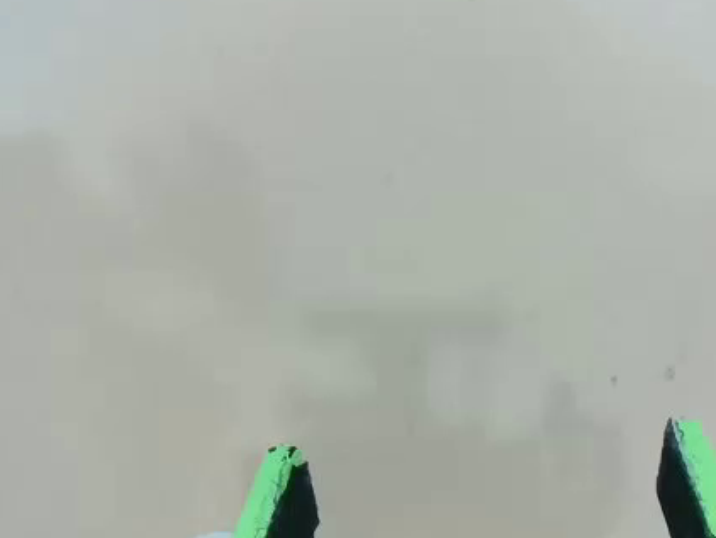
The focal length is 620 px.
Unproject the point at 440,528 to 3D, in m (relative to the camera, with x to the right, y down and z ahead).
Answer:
(0.032, 0.105, 0.233)

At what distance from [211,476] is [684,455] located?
0.659 ft

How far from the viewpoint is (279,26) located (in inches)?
12.03

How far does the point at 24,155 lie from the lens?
1.012 feet

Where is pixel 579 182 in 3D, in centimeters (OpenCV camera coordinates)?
(9.7, -4.0, 26.1)

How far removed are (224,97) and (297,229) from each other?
3.26 inches

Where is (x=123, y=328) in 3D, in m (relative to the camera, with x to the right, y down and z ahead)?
(-0.109, 0.026, 0.273)

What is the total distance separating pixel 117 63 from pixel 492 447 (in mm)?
275

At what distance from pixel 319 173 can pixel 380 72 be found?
0.06 m

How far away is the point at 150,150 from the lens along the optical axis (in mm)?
296

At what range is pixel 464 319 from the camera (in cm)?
25.3

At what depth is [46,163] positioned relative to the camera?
304mm

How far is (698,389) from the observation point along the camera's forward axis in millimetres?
231

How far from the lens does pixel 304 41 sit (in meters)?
0.30

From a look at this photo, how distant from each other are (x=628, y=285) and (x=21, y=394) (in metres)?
0.29

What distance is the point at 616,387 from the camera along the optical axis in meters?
0.24

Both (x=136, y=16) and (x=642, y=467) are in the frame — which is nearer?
(x=642, y=467)

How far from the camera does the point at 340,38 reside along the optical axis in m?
0.30

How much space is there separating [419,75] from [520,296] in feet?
0.38

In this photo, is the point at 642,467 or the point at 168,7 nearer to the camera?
the point at 642,467
